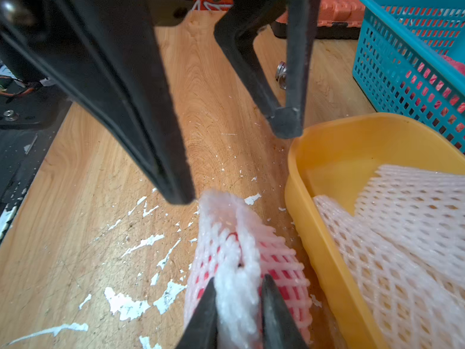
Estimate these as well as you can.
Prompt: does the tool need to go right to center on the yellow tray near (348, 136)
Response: Yes

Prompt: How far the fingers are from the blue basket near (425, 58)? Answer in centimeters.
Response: My estimate: 27.0 cm.

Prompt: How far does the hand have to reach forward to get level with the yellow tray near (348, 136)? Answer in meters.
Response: 0.146 m from the fingertips.

